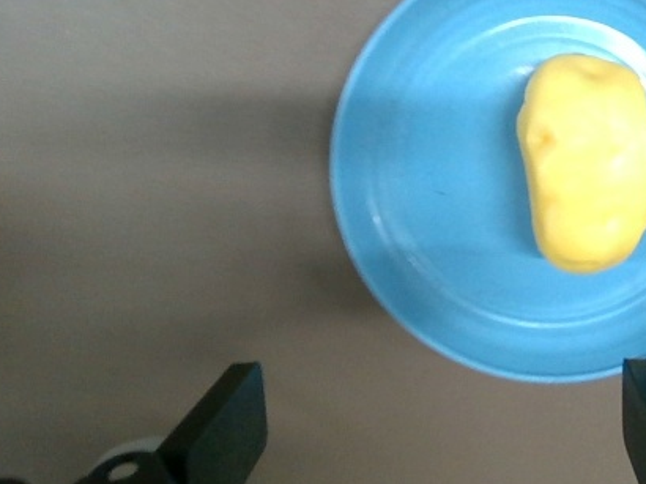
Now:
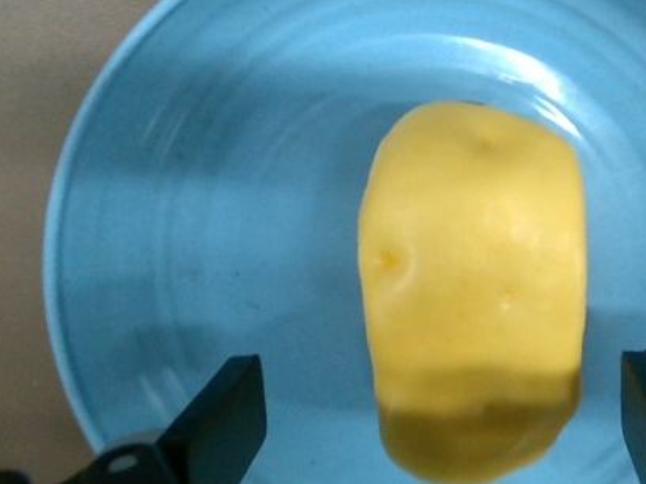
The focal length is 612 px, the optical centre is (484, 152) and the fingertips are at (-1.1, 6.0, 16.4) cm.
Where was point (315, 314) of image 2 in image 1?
[479, 196]
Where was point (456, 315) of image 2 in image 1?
[587, 165]
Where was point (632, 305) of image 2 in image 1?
out of view
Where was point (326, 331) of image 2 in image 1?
[489, 203]
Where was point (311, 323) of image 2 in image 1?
[479, 199]
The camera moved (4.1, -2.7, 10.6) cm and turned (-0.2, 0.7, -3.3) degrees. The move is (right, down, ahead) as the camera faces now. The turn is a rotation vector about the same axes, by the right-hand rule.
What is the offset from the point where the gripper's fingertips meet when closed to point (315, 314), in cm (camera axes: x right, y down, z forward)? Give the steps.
In image 1: (479, 196)
Lens distortion: small
Corrected for the turn = (479, 196) rotated by (0.2, -0.7, 3.3) degrees = (469, 193)
Shift in x = 469 − 315 = 154 px
Pixels from centre = 469 − 484 = -15 px
Depth = (focal length × move right − pixels from centre × move ahead) ÷ shift = (612 × 4.1 − (-15) × 10.6) ÷ 154 = (2509.2 − (-159)) ÷ 154 = 2668.2 ÷ 154 = 17.3 cm
Right of the camera = (x − centre x) × depth ÷ focal length = (315 − 484) × 17.3 ÷ 612 = -4.8 cm
Down from the camera = (y − centre y) × depth ÷ focal length = (314 − 152) × 17.3 ÷ 612 = 4.6 cm
From the fingertips = (right, down, depth) − fingertips = (-4.8, 4.6, 17.3) − (-1.1, 6.0, 16.4) = (-3.7, -1.4, 0.9) cm
Would the fingertips close on that exact spot? maybe
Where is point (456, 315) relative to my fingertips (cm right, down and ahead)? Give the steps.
In image 1: (587, 165)
Lens distortion: small
Corrected for the turn = (587, 165) rotated by (0.2, -0.7, 3.3) degrees = (578, 169)
Shift in y = 169 − 315 = -146 px
Pixels from centre = 169 − 152 = 17 px
Depth = (focal length × move down − pixels from centre × move ahead) ÷ shift = (612 × (-2.7) − 17 × 10.6) ÷ (-146) = (-1652.4 − 180.2) ÷ (-146) = -1832.6 ÷ (-146) = 12.6 cm
Right of the camera = (x − centre x) × depth ÷ focal length = (456 − 484) × 12.6 ÷ 612 = -0.6 cm
Down from the camera = (y − centre y) × depth ÷ focal length = (315 − 152) × 12.6 ÷ 612 = 3.4 cm
From the fingertips = (right, down, depth) − fingertips = (-0.6, 3.4, 12.6) − (-1.1, 6.0, 16.4) = (0.5, -2.6, -3.8) cm
Would the fingertips close on that exact spot? no
